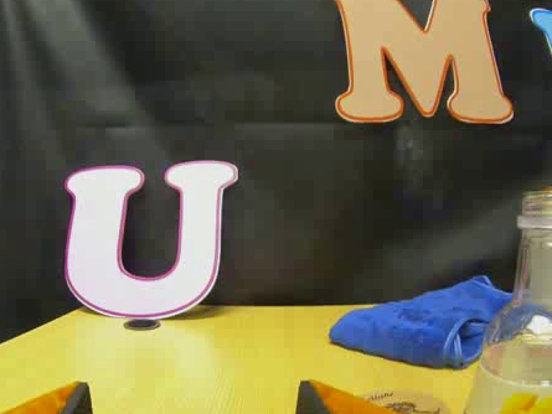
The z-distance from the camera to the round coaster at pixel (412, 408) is twenty-nine centimetres.
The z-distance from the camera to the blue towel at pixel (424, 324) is forty-three centimetres.
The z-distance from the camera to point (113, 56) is sixty-nine centimetres.
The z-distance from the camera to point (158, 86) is sixty-nine centimetres.
